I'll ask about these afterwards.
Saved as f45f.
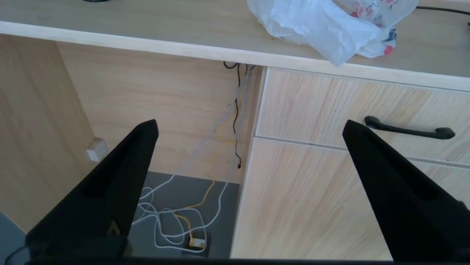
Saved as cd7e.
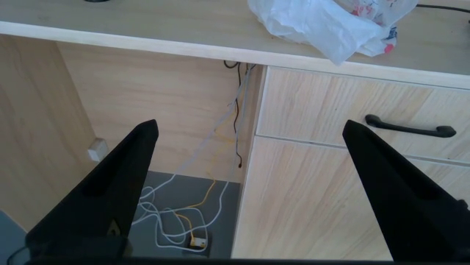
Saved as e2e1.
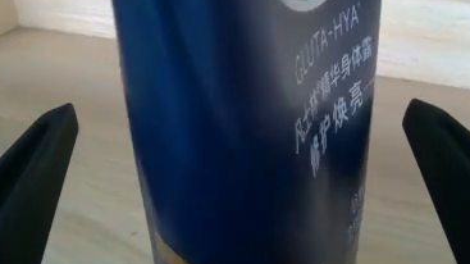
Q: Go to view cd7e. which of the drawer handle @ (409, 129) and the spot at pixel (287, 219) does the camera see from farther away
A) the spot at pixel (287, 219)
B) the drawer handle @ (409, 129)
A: A
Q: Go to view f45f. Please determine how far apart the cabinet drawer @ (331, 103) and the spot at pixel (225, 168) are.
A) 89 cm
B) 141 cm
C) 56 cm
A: A
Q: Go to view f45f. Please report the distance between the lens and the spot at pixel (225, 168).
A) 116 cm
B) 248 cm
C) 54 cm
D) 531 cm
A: A
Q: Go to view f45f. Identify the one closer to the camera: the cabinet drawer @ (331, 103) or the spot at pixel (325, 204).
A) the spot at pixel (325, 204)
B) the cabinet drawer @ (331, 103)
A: B
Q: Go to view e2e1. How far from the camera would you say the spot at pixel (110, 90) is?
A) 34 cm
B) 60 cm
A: A
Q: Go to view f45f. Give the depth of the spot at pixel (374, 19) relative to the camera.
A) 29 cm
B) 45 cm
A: A
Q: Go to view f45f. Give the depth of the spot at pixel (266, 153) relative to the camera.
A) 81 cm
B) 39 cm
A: B
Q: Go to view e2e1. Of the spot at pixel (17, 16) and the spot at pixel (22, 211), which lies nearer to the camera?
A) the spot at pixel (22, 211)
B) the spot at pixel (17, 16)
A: A
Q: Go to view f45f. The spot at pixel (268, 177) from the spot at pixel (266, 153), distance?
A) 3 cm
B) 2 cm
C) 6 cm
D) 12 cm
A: C
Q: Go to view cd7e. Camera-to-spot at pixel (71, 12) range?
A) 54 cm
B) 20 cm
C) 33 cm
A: C
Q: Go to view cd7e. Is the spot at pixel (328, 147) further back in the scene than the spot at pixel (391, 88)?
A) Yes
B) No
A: A
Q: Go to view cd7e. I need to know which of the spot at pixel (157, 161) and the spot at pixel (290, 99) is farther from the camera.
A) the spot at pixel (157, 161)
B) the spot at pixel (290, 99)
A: A
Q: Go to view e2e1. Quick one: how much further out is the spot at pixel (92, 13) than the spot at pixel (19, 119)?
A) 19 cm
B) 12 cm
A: B
